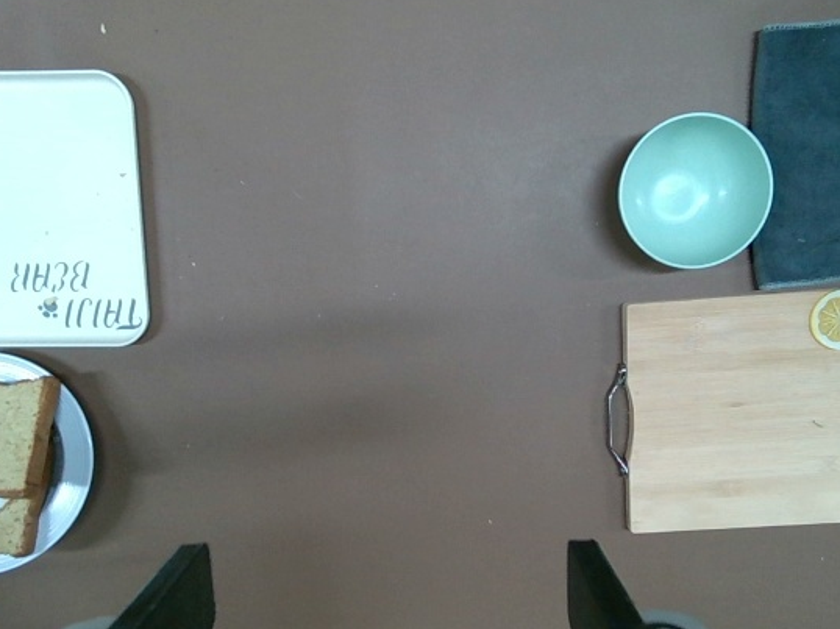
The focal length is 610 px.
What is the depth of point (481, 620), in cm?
64.3
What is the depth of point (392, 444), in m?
0.619
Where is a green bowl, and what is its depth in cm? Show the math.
Position in the image: (697, 184)
Edges: (695, 113), (695, 267)
Apparent span = 267 - 113 = 154 px
True span: about 13.3 cm
Distance = focal length * true span / apparent span = 610 * 13.3 / 154 = 52.7 cm
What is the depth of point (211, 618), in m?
0.147
